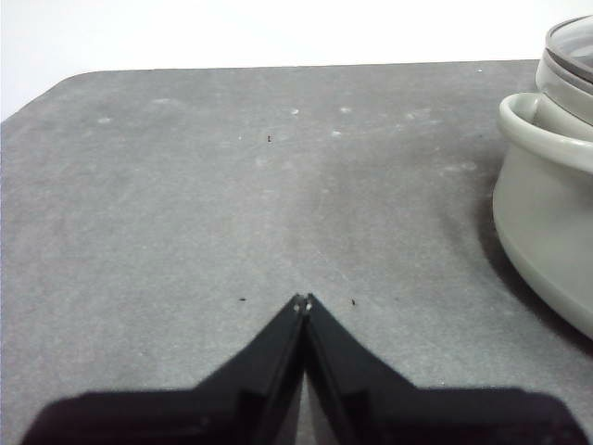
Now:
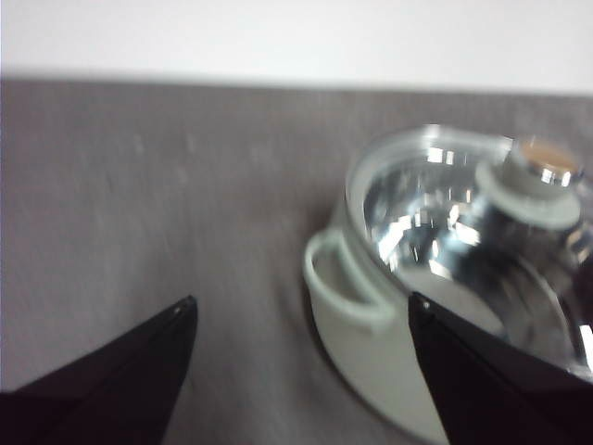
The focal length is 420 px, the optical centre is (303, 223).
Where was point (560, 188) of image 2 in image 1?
out of view
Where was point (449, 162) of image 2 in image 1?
out of view
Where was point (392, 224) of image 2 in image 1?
out of view
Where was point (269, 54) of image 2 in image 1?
[422, 30]
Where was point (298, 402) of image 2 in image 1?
[484, 333]
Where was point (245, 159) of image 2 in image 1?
[399, 118]
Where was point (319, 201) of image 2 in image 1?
[489, 149]
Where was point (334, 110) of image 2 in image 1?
[498, 78]
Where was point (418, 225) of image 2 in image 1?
out of view
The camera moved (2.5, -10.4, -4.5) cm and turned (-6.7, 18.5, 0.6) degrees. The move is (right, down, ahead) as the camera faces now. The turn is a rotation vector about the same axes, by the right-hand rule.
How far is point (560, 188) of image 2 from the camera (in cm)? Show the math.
Same point in image 1: out of view, so can't triangulate
Depth ≈ 25.7 cm
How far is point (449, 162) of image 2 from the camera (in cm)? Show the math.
Same point in image 1: out of view, so can't triangulate
Depth ≈ 38.2 cm
